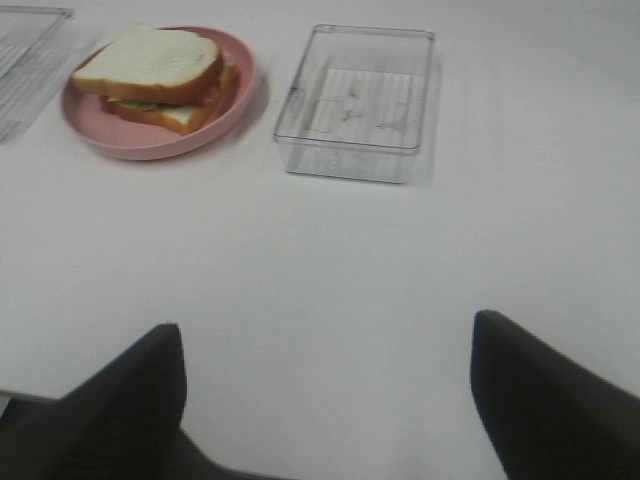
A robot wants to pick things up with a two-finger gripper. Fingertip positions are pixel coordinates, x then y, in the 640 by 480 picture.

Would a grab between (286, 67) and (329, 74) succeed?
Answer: Yes

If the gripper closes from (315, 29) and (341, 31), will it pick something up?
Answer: No

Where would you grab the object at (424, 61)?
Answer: [[285, 91], [314, 95]]

